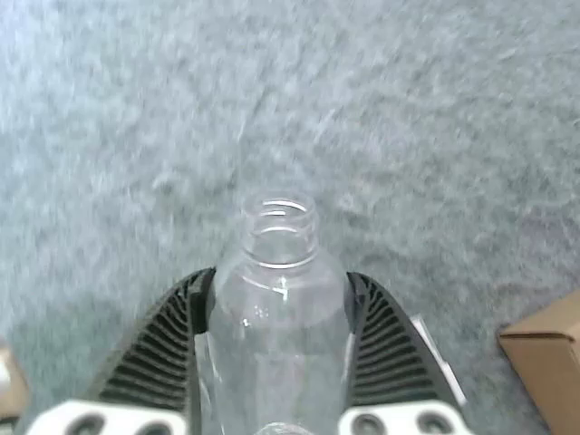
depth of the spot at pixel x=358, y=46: 0.250 m
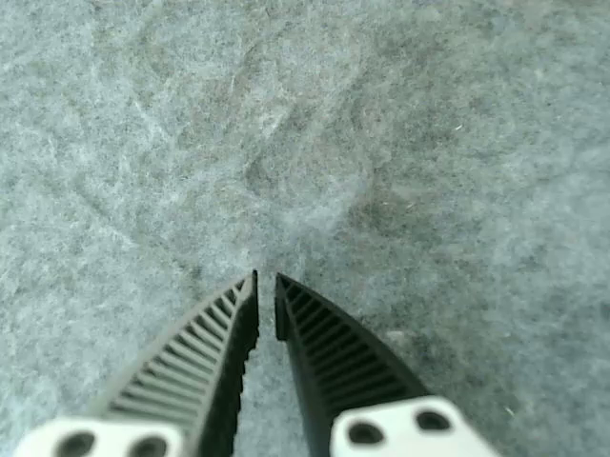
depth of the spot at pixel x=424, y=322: 0.136 m
